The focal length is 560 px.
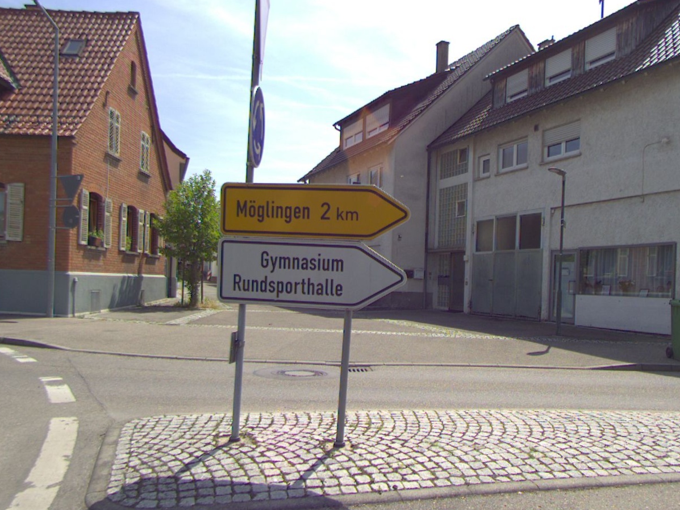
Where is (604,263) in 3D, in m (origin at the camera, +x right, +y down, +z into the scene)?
(7.26, 0.23, 15.23)

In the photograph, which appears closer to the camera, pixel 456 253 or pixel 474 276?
pixel 474 276

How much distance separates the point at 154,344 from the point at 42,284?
7.31 m

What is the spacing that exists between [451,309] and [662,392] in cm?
1219

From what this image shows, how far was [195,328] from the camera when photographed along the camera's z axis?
12290mm

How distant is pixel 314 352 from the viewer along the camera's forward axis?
9.66 m

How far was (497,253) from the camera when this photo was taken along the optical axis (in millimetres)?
18800

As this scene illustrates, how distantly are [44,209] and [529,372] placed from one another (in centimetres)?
1330

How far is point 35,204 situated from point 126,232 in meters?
4.34

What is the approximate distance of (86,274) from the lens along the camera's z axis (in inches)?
649

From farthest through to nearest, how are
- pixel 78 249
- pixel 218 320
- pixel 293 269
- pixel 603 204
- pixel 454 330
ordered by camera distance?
pixel 78 249 > pixel 603 204 > pixel 218 320 > pixel 454 330 > pixel 293 269

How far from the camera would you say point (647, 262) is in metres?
14.1

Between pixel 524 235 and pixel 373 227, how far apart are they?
59.8 ft

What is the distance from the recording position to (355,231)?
4328 millimetres

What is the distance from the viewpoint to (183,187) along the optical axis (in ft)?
67.6

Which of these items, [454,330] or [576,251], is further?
[576,251]

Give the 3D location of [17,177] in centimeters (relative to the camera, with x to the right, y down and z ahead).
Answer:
(-868, -199, 1532)

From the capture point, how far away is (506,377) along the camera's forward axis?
312 inches

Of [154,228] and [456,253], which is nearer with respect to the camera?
[154,228]

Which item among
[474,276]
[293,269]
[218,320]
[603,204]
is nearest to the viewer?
[293,269]

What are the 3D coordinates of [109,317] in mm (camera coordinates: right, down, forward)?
(-5597, 1480, 13657)

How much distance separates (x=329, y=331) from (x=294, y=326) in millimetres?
1006

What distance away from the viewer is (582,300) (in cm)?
1541
